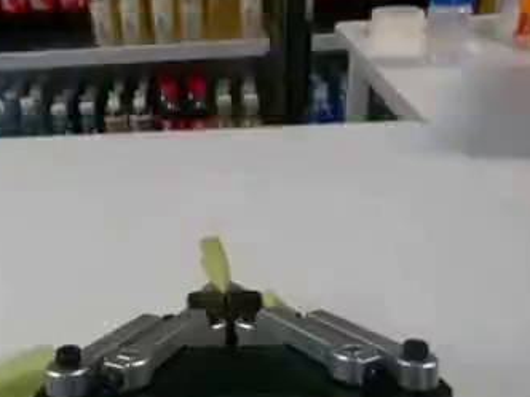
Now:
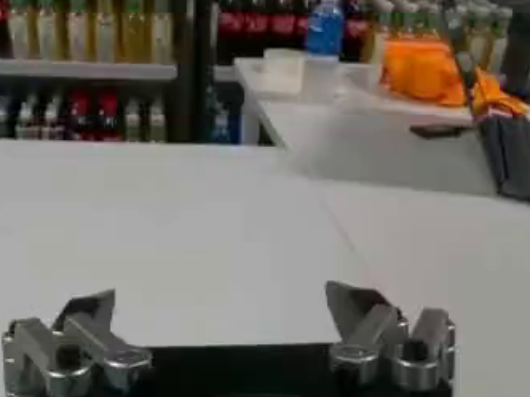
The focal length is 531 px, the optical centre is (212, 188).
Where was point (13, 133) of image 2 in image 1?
[102, 124]
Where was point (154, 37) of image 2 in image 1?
[242, 9]
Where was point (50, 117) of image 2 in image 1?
[138, 105]
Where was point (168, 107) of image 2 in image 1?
[260, 84]
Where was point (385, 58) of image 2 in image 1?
[524, 3]
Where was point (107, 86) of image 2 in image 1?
[195, 67]
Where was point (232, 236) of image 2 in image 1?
[383, 240]
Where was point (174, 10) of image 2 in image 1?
out of view
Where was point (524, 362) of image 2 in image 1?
out of view
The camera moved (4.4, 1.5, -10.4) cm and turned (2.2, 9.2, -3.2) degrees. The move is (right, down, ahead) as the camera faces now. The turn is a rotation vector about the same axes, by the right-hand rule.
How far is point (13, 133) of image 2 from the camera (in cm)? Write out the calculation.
Same point in image 1: (102, 124)
Lens distortion: small
Without the rotation = (102, 124) rotated by (-2.2, -9.2, 3.2) degrees = (13, 133)
Disparity in x = 13 − 13 = 0 px, too small to triangulate
Estimated depth ≈ 147.2 cm
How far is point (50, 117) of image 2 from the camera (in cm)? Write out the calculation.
Same point in image 1: (138, 105)
Lens distortion: small
Without the rotation = (138, 105) rotated by (-2.2, -9.2, 3.2) degrees = (53, 117)
Disparity in x = 53 − 50 = 3 px, too small to triangulate
Estimated depth ≈ 144.8 cm
